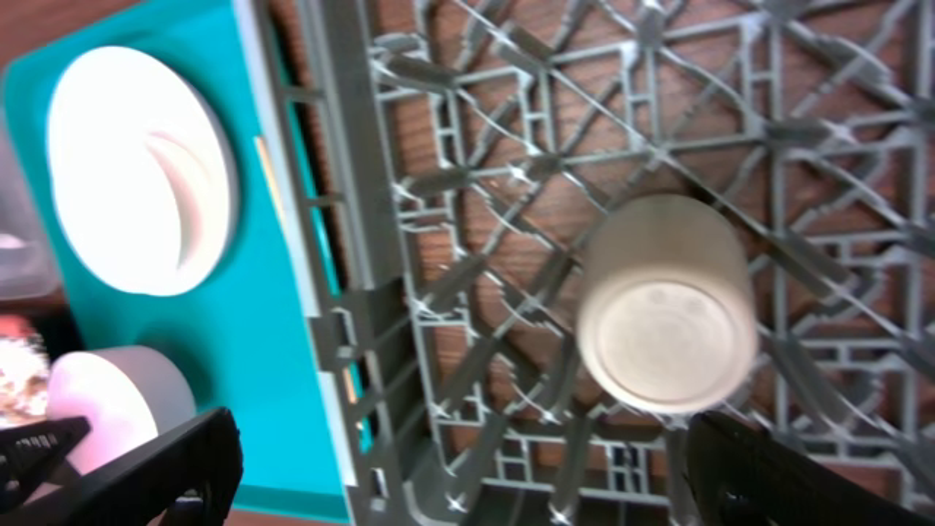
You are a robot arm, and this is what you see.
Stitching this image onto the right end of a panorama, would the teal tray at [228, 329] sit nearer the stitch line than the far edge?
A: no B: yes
B

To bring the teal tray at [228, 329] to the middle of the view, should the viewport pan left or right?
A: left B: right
A

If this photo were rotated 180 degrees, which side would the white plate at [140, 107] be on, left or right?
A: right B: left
A

